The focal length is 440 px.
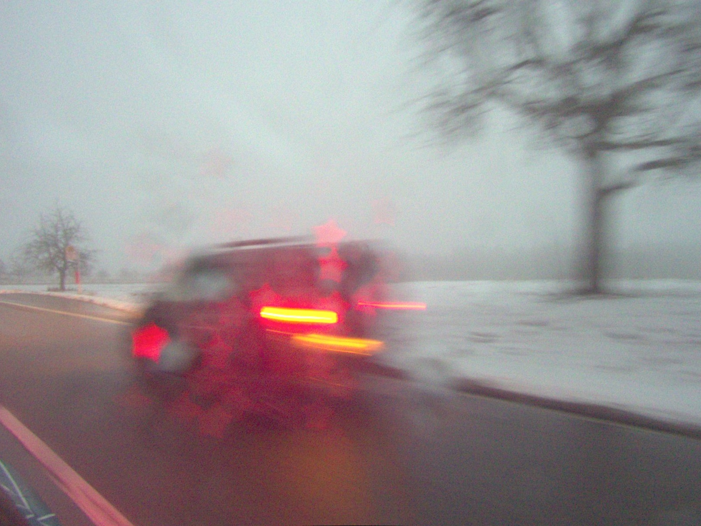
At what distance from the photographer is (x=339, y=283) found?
12.3ft

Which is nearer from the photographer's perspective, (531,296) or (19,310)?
(531,296)

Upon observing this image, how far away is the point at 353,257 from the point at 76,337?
10.0 m

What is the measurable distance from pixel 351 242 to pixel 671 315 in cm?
655

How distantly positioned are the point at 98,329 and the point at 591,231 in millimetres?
12752

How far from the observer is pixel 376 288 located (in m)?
3.52

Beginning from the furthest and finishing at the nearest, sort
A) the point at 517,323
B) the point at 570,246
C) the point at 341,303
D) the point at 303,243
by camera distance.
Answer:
the point at 570,246, the point at 517,323, the point at 303,243, the point at 341,303

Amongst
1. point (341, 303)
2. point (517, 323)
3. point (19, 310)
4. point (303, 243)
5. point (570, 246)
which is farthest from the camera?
point (19, 310)

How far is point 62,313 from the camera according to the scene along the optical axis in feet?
58.7

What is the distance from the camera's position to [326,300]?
3.69 meters

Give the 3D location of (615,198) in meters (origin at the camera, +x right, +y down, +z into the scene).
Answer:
(5.58, -1.31, 9.08)

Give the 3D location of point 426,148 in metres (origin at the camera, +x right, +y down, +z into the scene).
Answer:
(0.34, -0.49, 1.92)

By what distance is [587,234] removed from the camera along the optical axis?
29.9 feet

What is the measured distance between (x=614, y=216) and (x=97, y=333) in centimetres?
1268

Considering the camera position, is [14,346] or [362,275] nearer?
[362,275]

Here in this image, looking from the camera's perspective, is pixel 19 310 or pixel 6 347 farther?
pixel 19 310

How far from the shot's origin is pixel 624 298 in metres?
8.39

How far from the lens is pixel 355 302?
11.9 ft

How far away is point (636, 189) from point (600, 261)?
1785mm

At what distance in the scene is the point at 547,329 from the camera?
818cm

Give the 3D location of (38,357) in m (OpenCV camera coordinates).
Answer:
(-5.89, 1.72, 8.36)

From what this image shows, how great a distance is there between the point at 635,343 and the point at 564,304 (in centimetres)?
165

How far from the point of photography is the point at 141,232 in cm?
296
